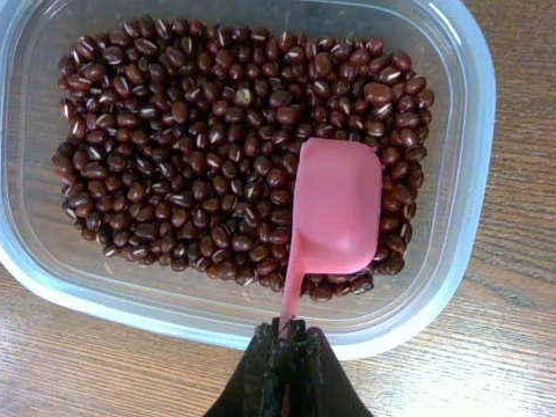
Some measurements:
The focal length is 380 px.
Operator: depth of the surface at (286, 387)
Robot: 2.6 in
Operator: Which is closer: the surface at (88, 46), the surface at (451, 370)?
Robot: The surface at (88, 46)
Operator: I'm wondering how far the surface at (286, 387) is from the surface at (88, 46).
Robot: 5.5 in
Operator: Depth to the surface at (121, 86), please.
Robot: 5.6 in
